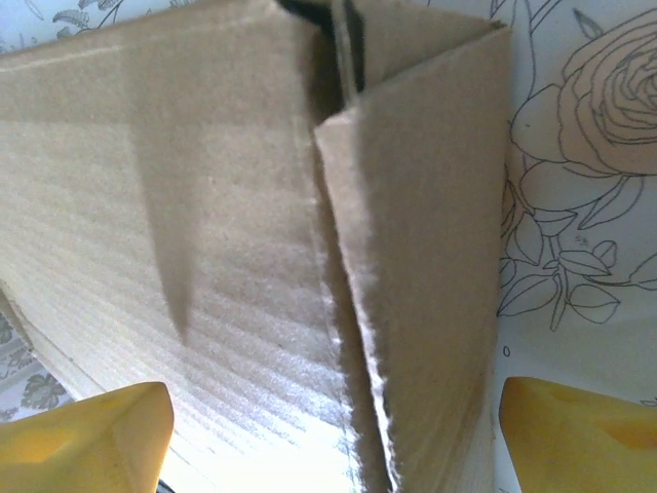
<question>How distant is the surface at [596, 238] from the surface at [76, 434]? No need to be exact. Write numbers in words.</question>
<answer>one hundred three millimetres</answer>
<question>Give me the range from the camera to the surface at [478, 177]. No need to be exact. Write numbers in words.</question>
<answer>sixty-nine millimetres</answer>
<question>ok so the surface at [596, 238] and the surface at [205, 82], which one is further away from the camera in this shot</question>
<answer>the surface at [596, 238]</answer>
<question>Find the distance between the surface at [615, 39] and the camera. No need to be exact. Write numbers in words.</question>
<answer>sixty-four millimetres</answer>
